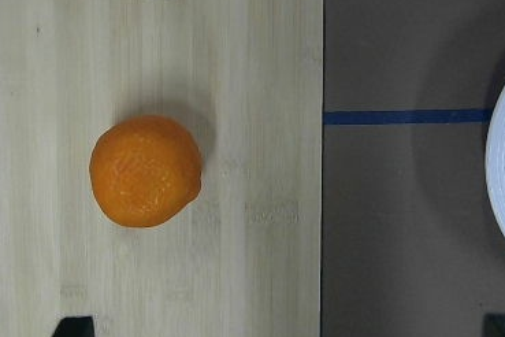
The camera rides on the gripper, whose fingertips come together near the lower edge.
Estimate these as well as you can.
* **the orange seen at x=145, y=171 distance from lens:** 15.3in
